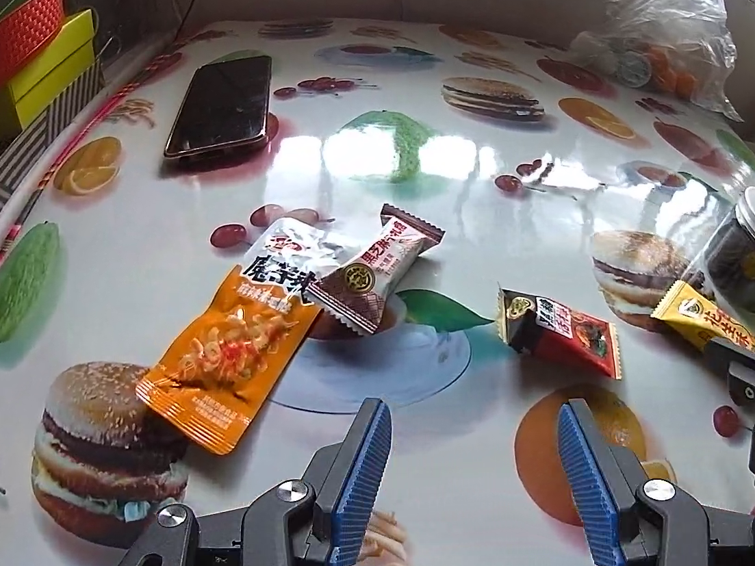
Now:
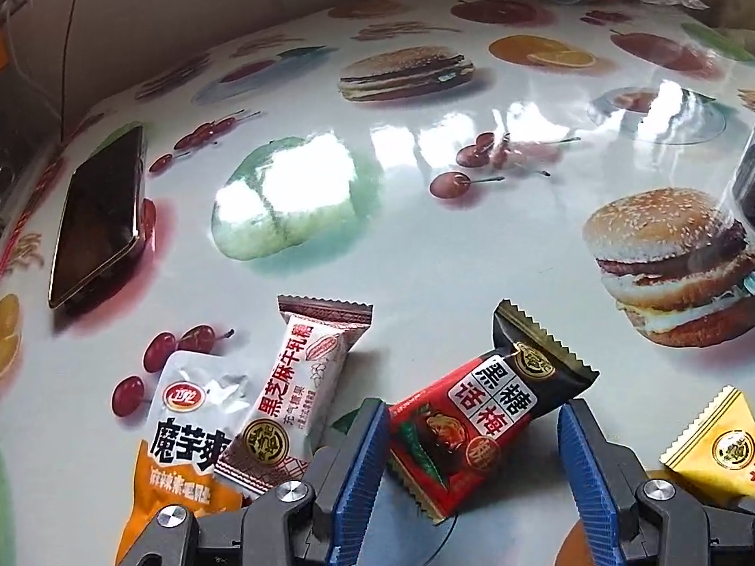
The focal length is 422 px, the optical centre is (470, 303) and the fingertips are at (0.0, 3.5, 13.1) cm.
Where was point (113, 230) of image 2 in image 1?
[240, 122]
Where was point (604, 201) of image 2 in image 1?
[609, 228]
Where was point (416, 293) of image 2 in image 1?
[470, 237]
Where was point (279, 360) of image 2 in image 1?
[381, 236]
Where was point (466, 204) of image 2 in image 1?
[516, 198]
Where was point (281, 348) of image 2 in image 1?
[383, 231]
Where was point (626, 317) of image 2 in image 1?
[603, 296]
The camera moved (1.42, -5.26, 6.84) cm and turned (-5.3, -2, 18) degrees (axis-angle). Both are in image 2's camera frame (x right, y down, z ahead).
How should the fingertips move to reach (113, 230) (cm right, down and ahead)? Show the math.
In image 1: (240, 122)
Lens distortion: too large to triangulate
Depth by eye ≈ 17.0 cm
Right of the camera ≈ -20.0 cm
Down from the camera ≈ -4.0 cm
From the fingertips = (right, down, depth) − fingertips = (-20.0, -4.0, 17.0) − (0.0, 3.5, 13.1) = (-20.0, -7.5, 3.9) cm
Between the fingers? no
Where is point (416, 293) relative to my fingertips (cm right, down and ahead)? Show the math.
In image 1: (470, 237)
Lens distortion: small
With the camera's turn undone = (470, 237) rotated by (5.3, 2, -18) degrees = (458, 198)
Shift in y = 198 − 293 = -95 px
Pixels from centre = 198 − 303 = -105 px
Depth = (focal length × move down − pixels from centre × move ahead) / shift = (422 × (-5.26) − (-105) × 6.84) / (-95) = (-2219.72 − (-718.2)) / (-95) = -1501.52 / (-95) = 15.8 cm
Right of the camera = (x − centre x) × depth / focal length = (416 − 470) × 15.8 / 422 = -2.0 cm
Down from the camera = (y − centre y) × depth / focal length = (293 − 303) × 15.8 / 422 = -0.4 cm
From the fingertips = (right, down, depth) − fingertips = (-2.0, -0.4, 15.8) − (0.0, 3.5, 13.1) = (-2.0, -3.9, 2.7) cm
Between the fingers? no
